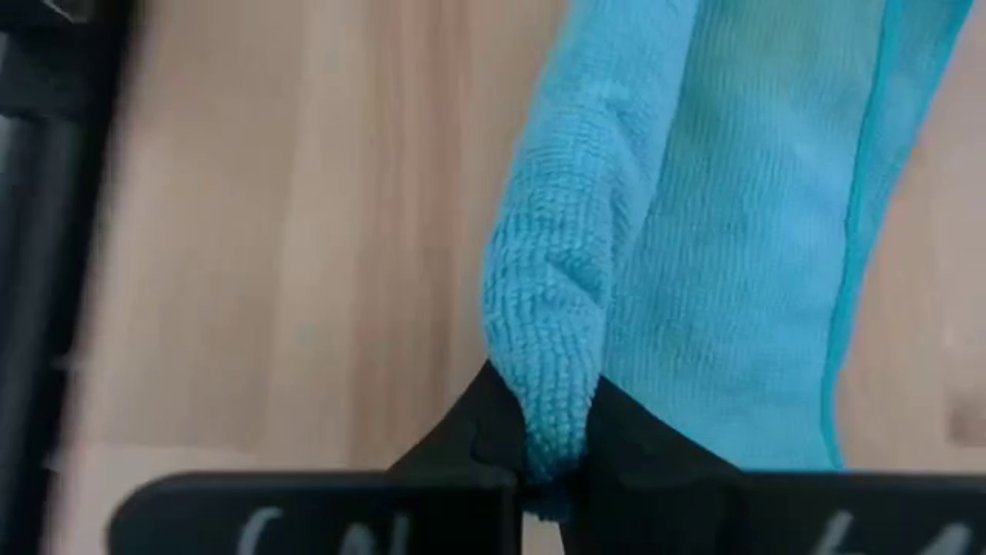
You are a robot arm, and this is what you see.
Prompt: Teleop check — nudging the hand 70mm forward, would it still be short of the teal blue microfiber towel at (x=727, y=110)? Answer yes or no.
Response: no

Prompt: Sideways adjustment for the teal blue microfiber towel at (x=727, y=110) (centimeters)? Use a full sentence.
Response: The off-center distance of the teal blue microfiber towel at (x=727, y=110) from the gripper centerline is 5.3cm right.

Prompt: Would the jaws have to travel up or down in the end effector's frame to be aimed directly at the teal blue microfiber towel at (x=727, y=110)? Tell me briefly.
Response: Move up.

